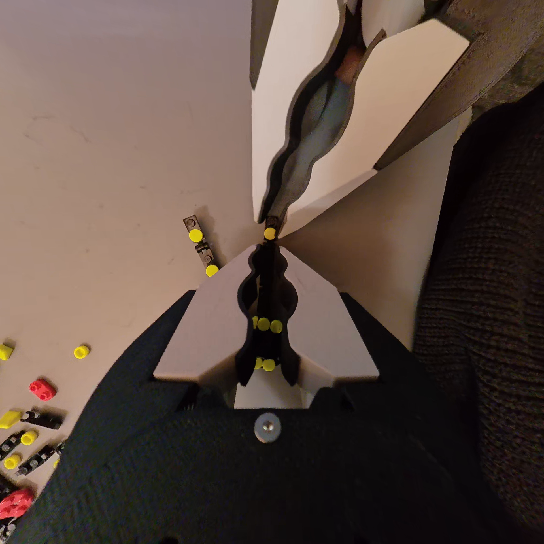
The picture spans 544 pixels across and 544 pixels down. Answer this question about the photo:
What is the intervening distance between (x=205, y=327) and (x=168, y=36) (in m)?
0.184

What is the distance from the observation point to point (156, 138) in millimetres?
147

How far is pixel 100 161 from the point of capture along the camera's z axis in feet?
0.479

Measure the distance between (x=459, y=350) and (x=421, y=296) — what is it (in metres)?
0.041

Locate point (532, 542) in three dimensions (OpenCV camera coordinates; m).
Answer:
(0.129, 0.135, 0.113)

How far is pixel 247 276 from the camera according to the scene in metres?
0.105

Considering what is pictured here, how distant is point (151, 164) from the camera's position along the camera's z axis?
0.148 metres

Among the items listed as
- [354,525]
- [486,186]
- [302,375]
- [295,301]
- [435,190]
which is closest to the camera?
[354,525]

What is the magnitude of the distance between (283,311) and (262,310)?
0.051ft

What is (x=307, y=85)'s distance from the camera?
0.092 m

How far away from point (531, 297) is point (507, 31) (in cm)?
11.6

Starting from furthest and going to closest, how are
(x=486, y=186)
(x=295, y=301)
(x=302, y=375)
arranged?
(x=486, y=186), (x=295, y=301), (x=302, y=375)

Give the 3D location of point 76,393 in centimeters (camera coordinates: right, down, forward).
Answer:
(-13.1, 8.2, 15.4)

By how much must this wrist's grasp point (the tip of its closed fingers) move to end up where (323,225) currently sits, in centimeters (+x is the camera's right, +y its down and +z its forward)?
(3.5, -1.8, 0.4)

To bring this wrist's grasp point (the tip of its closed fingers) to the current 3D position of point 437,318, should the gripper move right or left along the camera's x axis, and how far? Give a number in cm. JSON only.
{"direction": "right", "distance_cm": 10.7}

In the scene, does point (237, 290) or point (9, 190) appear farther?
point (9, 190)

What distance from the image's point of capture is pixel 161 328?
7.9cm

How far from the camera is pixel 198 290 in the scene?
96 millimetres

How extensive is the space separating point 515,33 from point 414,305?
14.0 centimetres

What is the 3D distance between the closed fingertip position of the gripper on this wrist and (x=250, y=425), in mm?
113

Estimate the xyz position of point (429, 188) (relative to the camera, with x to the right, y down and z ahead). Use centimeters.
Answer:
(11.0, -5.8, 15.9)

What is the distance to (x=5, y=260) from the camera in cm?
14.6

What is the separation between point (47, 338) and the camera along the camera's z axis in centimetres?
15.0

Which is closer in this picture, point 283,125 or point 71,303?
point 283,125

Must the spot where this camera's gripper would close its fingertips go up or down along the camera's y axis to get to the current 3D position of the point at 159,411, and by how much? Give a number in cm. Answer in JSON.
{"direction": "down", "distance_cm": 4.9}

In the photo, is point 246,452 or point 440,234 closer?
point 246,452

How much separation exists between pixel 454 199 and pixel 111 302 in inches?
9.71
